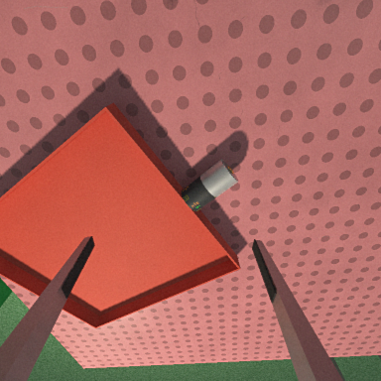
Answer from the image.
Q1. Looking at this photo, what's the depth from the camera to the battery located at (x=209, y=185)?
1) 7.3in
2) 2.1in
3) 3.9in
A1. 1

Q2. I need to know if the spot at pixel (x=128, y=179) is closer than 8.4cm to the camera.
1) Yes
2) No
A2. 2

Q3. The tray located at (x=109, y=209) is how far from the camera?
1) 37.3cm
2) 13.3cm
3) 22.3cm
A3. 3

